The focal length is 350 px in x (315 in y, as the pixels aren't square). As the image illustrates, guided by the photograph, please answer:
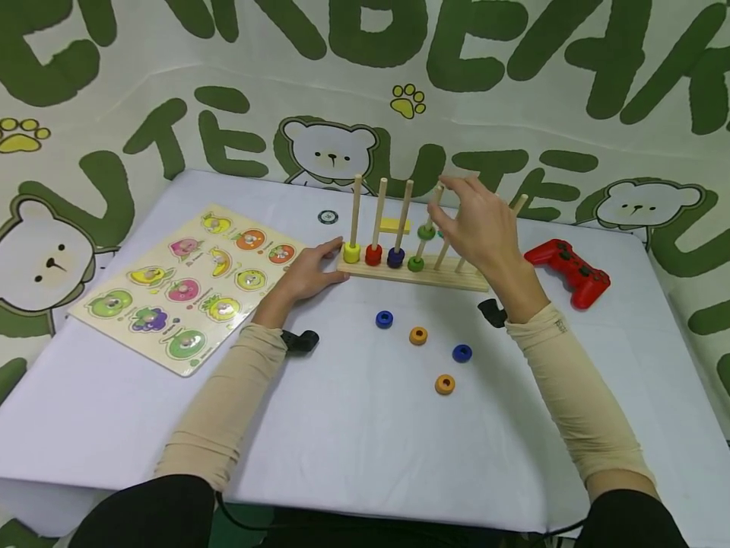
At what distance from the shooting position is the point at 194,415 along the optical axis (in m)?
0.392

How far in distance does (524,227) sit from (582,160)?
0.603 feet

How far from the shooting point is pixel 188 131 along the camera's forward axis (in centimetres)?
68.7

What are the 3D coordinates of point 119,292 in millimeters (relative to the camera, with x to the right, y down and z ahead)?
(-375, 32, 580)

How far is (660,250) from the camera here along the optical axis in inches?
26.82

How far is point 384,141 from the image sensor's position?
0.639 meters

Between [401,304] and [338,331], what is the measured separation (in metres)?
0.119

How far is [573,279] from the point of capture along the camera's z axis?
1.987 feet

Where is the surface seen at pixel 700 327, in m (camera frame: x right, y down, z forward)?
(0.601, 0.106, 0.581)

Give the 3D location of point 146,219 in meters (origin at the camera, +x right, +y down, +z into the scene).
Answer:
(-0.395, -0.110, 0.680)

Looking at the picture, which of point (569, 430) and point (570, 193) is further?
point (570, 193)

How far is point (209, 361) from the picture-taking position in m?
0.522

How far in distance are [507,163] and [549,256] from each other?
207 mm

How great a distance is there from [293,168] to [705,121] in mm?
697

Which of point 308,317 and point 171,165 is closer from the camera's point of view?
point 308,317

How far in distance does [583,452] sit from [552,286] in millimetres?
370

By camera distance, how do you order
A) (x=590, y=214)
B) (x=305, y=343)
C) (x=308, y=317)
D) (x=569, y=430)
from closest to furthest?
(x=569, y=430)
(x=305, y=343)
(x=308, y=317)
(x=590, y=214)

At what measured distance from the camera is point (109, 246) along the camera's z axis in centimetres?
63.2

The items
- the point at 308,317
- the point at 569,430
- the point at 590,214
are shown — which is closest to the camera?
the point at 569,430

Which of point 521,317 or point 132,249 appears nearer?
point 521,317

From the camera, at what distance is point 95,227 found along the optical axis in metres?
0.606

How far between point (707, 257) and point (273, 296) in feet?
2.464

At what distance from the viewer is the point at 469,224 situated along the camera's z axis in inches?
15.49
